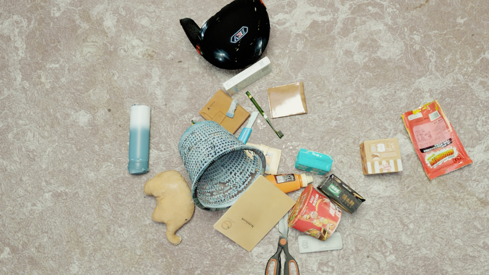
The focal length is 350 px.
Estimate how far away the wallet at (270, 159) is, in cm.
107.9
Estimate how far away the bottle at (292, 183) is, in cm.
104.1
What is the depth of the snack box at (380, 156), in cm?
100.6
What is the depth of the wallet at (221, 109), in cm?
110.9
